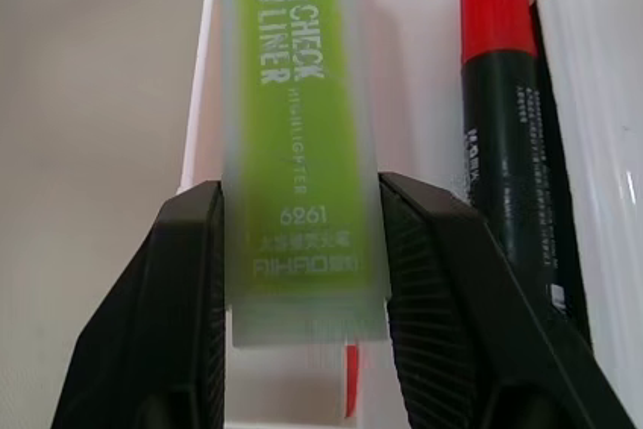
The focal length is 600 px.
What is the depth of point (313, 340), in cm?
8.8
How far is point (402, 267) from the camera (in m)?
0.082
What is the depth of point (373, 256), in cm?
8.8
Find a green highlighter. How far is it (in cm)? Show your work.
Pixel: (287, 75)
Endpoints: (222, 68), (357, 63)
Span in pixels = √((357 - 222)² + (68 - 63)²) = 135 px
Actual span ≈ 2.3 cm
Distance = focal length · actual span / span in pixels = 600 · 2.3 / 135 = 10.2 cm
